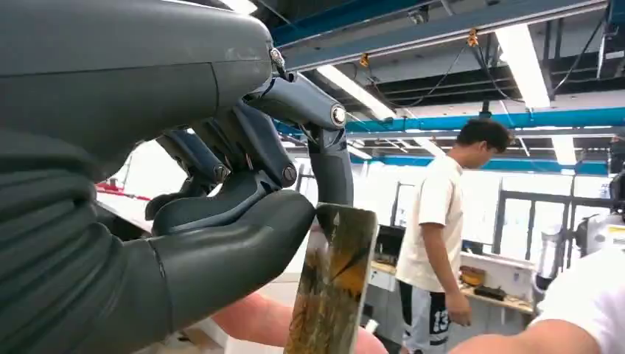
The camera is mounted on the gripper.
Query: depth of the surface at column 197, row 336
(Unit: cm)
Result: 75.7 cm
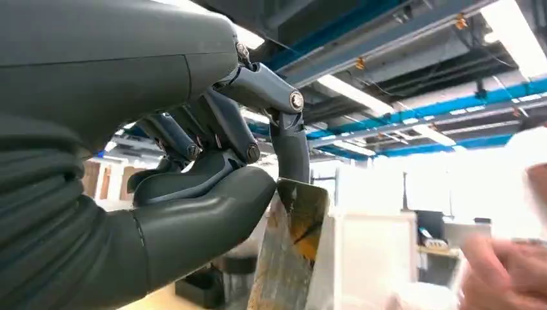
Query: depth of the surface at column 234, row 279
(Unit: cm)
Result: 62.9 cm
